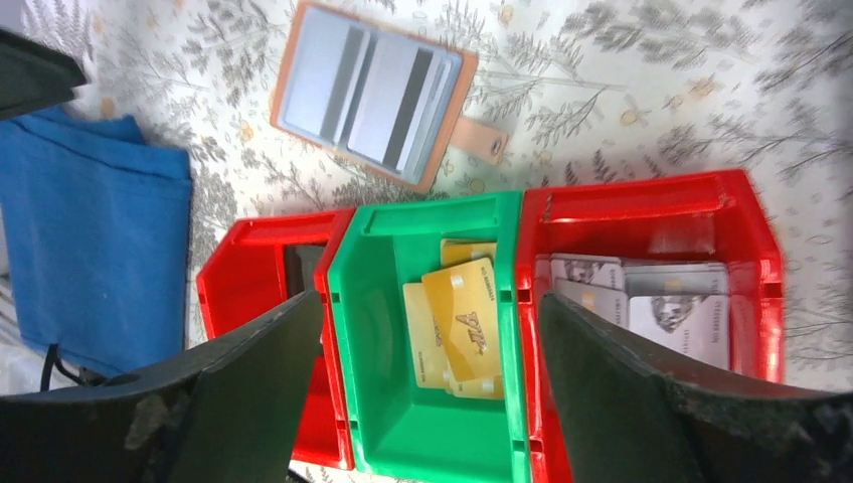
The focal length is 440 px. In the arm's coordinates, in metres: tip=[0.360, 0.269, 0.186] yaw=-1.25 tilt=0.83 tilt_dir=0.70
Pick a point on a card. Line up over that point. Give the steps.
Card: at (457, 286)
Spot straight below the gripper: (497, 259)
Gap right in the picture ≈ -0.044 m
Gap up in the picture ≈ -0.031 m
Picture right, in the arm's axes = (cos(yaw), sin(yaw)) = (cos(-1.25), sin(-1.25)) = (0.315, -0.949)
Picture up, in the arm's axes = (-sin(yaw), cos(yaw)) = (0.949, 0.315)
Move = gap right × picture right + gap up × picture up = -0.044 × (0.315, -0.949) + (-0.031) × (0.949, 0.315) = (-0.043, 0.032) m
Goal = tip + move = (0.360, 0.269) + (-0.043, 0.032) = (0.317, 0.301) m
Distance to move = √((-0.043)² + 0.032²) = 0.054 m
Already lined up (within 0.02 m)? 0.054 ≥ 0.02, so no
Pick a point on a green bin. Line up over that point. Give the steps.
Green bin: at (434, 437)
Spot straight below the gripper: (497, 259)
Gap right in the picture ≈ -0.052 m
Gap up in the picture ≈ -0.134 m
Picture right, in the arm's axes = (cos(yaw), sin(yaw)) = (cos(-1.25), sin(-1.25)) = (0.315, -0.949)
Picture up, in the arm's axes = (-sin(yaw), cos(yaw)) = (0.949, 0.315)
Move = gap right × picture right + gap up × picture up = -0.052 × (0.315, -0.949) + (-0.134) × (0.949, 0.315) = (-0.144, 0.007) m
Goal = tip + move = (0.360, 0.269) + (-0.144, 0.007) = (0.216, 0.276) m
Distance to move = √((-0.144)² + 0.007²) = 0.144 m
Already lined up (within 0.02 m)? 0.144 ≥ 0.02, so no
